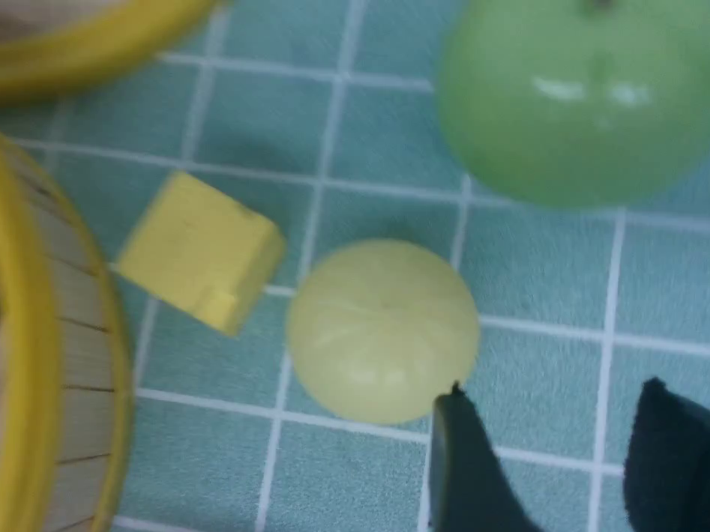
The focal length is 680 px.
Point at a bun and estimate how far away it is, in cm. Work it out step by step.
Pixel: (382, 330)
Edge pixels: (310, 394), (452, 267)
Span in the image = √((452 − 310)² + (394 − 267)²) = 191 px
Real span ≈ 5.3 cm
Distance from the camera = focal length × real span / span in the image = 680 × 5.3 / 191 = 18.9 cm
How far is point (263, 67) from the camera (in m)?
0.24
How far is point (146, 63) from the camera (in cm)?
24.6
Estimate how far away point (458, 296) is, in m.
0.18
